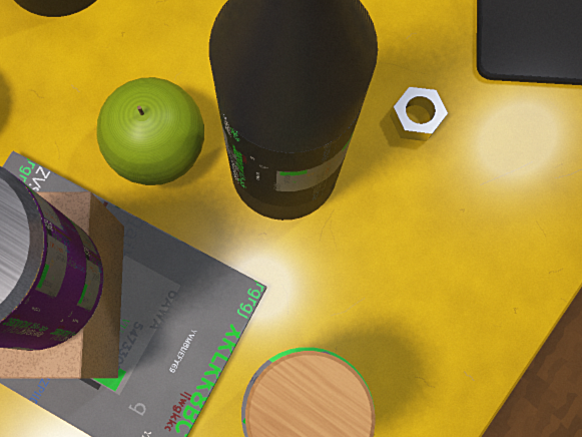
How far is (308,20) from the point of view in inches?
10.24

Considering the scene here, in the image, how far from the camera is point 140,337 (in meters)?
0.455

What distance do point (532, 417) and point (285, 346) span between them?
2.587 ft

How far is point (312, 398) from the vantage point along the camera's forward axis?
32.3cm

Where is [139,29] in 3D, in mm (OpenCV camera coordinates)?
(-113, -142, 516)

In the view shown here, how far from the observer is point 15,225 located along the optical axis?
0.864 ft

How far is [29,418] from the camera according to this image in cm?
45.1

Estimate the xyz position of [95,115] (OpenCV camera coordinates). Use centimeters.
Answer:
(-14.3, -7.5, 50.0)

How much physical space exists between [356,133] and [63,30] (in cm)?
23.3

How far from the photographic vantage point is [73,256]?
0.309 m

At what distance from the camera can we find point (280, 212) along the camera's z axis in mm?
465

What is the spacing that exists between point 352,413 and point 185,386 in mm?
161

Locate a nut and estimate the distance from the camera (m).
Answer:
[426,102], 0.499 m

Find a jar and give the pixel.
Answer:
(308, 410)

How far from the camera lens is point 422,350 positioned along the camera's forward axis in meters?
0.470

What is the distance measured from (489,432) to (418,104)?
0.767 meters
